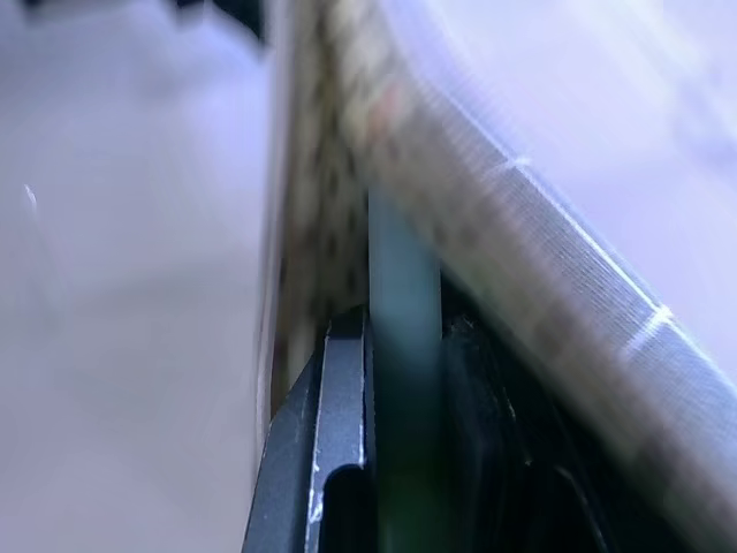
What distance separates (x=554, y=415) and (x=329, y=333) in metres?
0.037

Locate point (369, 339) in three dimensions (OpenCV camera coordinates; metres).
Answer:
(0.001, 0.011, 0.078)

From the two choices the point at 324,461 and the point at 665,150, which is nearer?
the point at 324,461

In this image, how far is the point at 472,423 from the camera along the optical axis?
62 millimetres

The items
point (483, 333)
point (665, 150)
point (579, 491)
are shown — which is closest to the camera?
point (579, 491)

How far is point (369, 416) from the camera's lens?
63mm

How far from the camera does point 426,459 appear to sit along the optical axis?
0.249ft

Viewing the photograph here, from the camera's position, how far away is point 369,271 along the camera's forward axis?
0.293 ft

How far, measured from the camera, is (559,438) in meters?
0.060

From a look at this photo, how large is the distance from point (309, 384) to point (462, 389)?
0.075 feet

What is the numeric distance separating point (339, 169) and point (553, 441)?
2.35 inches

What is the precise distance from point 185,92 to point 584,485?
20.2 centimetres

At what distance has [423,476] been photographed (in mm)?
75

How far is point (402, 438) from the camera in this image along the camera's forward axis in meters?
0.076

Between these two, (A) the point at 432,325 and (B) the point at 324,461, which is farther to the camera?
(A) the point at 432,325

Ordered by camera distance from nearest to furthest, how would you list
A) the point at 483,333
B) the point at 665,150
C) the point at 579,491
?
the point at 579,491 → the point at 483,333 → the point at 665,150

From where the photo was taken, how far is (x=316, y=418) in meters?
0.063

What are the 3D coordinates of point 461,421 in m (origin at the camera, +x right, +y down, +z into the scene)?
(0.014, 0.021, 0.065)

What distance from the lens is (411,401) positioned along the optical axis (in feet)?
0.256

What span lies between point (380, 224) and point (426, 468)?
0.143 feet

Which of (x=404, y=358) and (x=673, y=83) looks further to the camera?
(x=673, y=83)

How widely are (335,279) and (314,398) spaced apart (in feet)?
0.103

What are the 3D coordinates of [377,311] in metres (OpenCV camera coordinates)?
(0.003, 0.007, 0.083)
